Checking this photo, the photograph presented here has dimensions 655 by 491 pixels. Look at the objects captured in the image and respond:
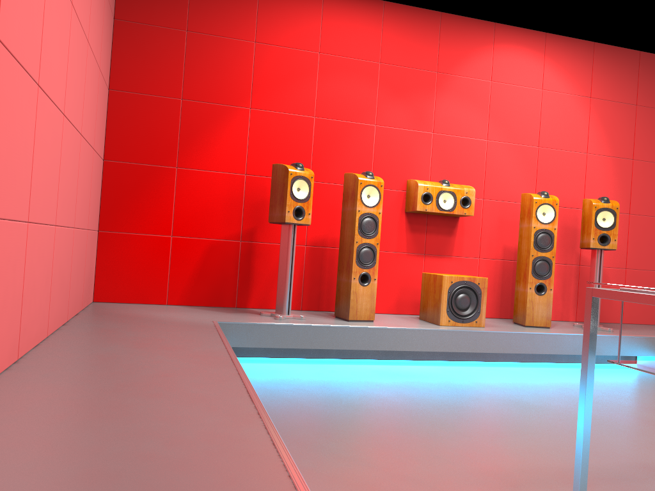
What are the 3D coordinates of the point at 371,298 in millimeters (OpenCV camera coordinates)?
(310, 368, 3951)

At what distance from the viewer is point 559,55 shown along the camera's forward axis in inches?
195

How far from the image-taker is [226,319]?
354cm

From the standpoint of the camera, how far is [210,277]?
419 cm

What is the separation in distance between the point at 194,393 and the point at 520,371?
8.99 ft

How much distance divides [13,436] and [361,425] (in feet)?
4.69

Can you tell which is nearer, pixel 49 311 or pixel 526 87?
pixel 49 311

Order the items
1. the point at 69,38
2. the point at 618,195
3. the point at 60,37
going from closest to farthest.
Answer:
the point at 60,37 → the point at 69,38 → the point at 618,195

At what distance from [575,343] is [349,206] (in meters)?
1.91

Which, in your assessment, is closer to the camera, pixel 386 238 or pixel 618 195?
pixel 386 238

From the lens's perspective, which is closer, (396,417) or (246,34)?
(396,417)

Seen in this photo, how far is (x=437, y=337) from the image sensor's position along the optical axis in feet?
12.5

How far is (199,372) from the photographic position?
2.06 metres

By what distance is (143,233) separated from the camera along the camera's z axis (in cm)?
406

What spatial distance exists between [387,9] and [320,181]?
150 centimetres

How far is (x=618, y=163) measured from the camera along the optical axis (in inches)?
202

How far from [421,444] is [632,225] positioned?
396 cm

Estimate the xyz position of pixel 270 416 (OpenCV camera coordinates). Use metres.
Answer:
(-0.24, 0.73, 2.43)

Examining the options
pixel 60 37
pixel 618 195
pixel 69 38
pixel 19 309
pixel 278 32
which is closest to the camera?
pixel 19 309

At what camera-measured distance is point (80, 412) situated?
1504mm

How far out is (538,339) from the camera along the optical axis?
4018 mm

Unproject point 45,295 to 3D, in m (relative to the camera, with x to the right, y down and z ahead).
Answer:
(-1.21, 0.21, 2.42)

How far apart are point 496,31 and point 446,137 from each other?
1027 mm
